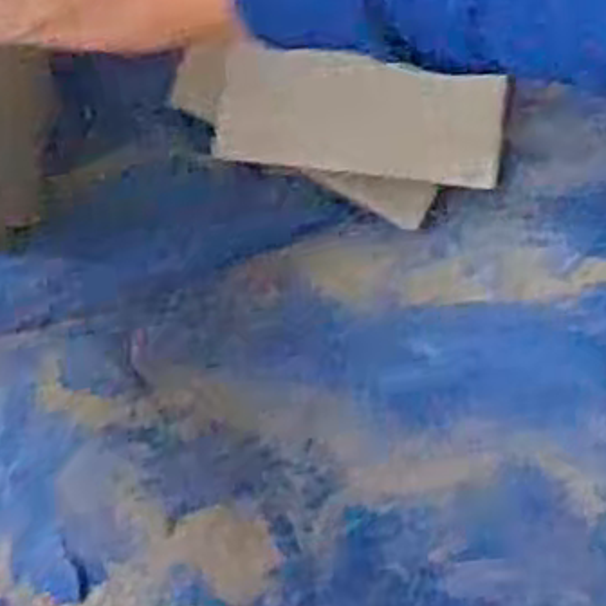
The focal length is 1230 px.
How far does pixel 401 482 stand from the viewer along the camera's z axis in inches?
26.92

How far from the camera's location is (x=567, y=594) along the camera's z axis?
0.681m

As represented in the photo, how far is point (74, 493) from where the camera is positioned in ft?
2.237

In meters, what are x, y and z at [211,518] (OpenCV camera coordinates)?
(-0.047, 0.114, 0.681)

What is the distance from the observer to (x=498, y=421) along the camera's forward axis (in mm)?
682

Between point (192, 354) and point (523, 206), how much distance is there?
0.196 meters

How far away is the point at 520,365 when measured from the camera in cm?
67.7

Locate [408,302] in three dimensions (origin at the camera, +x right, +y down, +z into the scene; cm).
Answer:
(5.8, -0.1, 67.2)

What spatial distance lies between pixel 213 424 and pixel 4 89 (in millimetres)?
209

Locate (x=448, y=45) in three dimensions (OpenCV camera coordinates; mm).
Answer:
(77, -136, 638)

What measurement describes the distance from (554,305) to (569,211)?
0.052 meters

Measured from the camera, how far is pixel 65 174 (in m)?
0.660

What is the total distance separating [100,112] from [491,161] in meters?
0.209

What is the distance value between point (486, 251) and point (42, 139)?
9.56 inches

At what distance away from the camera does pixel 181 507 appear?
68.0cm

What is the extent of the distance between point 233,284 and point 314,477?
0.113 m

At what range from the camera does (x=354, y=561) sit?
68.0 centimetres

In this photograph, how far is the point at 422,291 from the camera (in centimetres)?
67.0
